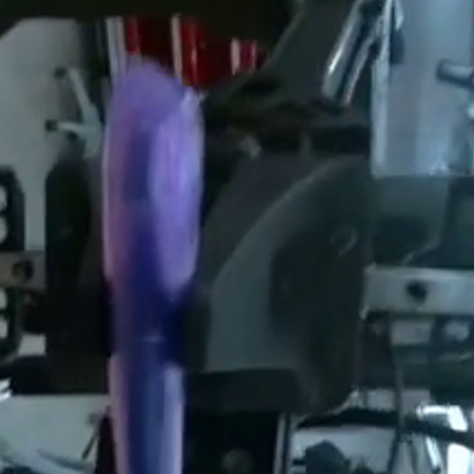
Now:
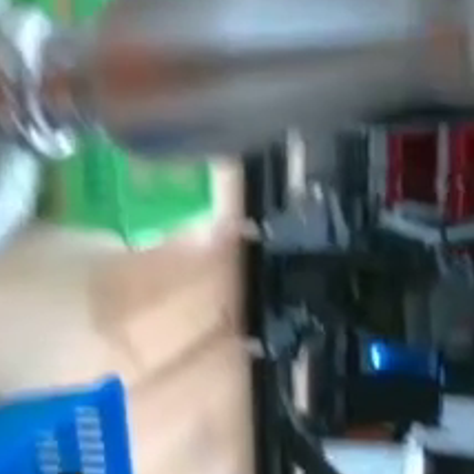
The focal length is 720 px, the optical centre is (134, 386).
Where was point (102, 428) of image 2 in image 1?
out of view
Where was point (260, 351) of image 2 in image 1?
out of view
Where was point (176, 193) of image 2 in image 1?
out of view
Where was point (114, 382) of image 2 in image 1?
out of view
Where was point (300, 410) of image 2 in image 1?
out of view
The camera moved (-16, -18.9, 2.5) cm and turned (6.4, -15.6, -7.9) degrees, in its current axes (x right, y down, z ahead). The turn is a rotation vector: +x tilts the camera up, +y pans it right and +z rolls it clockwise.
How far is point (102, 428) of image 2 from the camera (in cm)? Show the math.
In image 1: out of view, so can't triangulate
Depth ≈ 35.9 cm
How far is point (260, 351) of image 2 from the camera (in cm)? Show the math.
In image 1: out of view, so can't triangulate
Depth ≈ 67.2 cm
